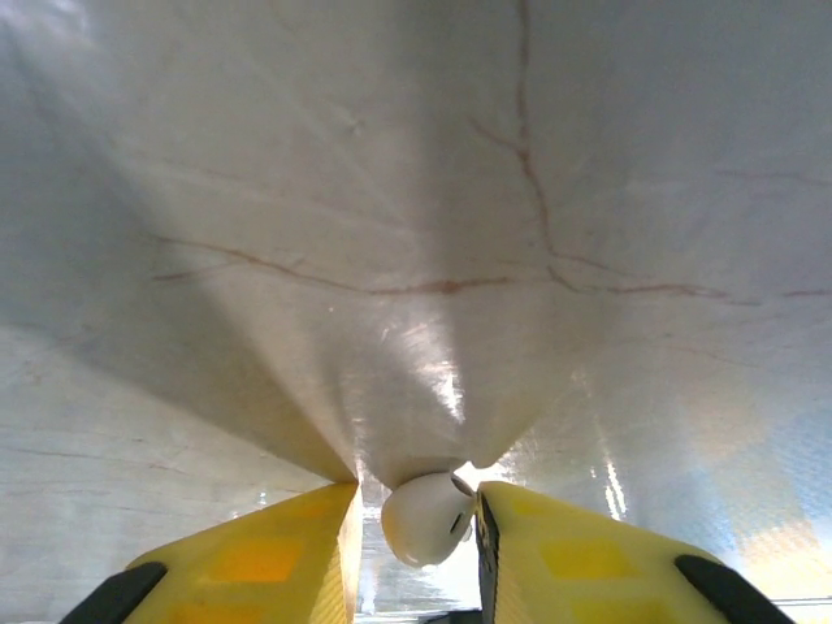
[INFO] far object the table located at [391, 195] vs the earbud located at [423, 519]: the earbud
